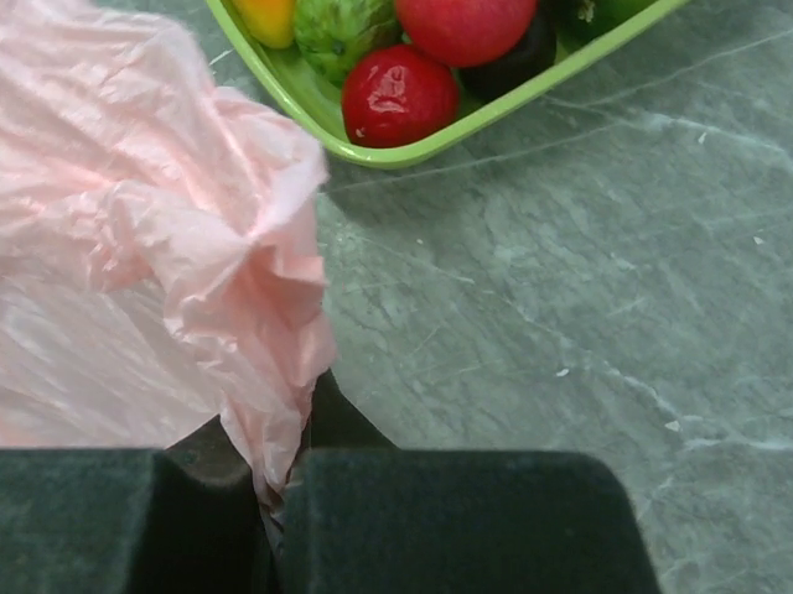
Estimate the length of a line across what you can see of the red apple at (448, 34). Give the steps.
Actual span ~ 6.3 cm
Edges: (408, 34), (523, 34)
Span in the image = 523 - 408 = 115 px
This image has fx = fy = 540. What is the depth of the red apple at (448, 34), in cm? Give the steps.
Distance from the camera = focal length * actual span / span in the image = 540 * 6.3 / 115 = 29.6 cm
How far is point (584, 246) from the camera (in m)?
0.36
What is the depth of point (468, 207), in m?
0.38
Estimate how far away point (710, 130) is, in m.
0.36
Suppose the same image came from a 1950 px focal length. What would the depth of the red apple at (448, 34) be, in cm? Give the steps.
Distance from the camera = focal length * actual span / span in the image = 1950 * 6.3 / 115 = 106.8 cm
